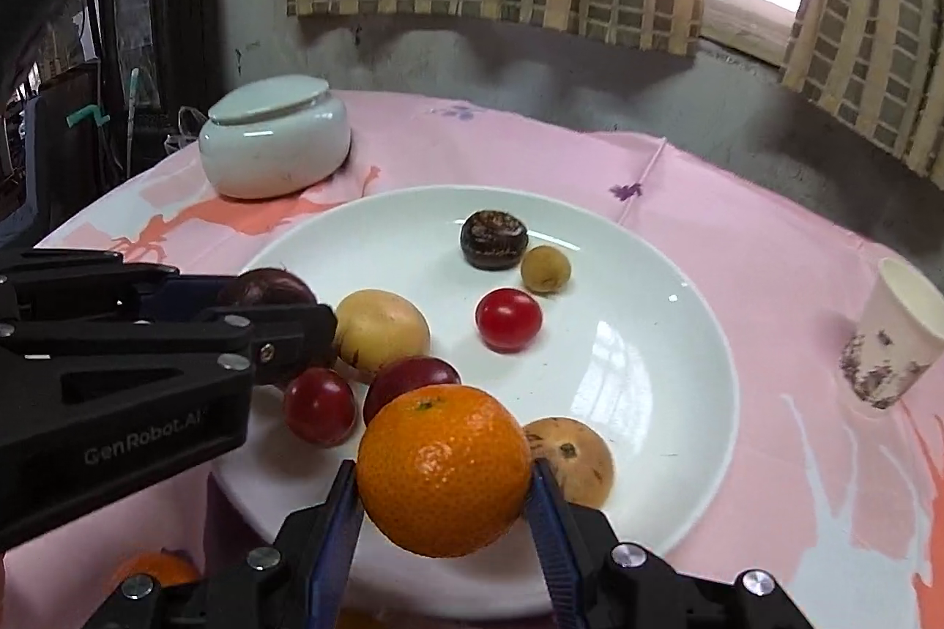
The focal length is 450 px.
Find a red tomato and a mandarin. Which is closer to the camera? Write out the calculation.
Red tomato: pixel (509, 317), depth ~ 21.2 cm
Mandarin: pixel (444, 459), depth ~ 9.8 cm
Compare the depths: 9.8 < 21.2
Closer: mandarin
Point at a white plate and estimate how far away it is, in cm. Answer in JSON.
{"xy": [630, 353], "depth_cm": 22.4}
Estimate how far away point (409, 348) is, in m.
0.190
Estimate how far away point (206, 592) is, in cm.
6.6
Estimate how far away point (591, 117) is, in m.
0.796
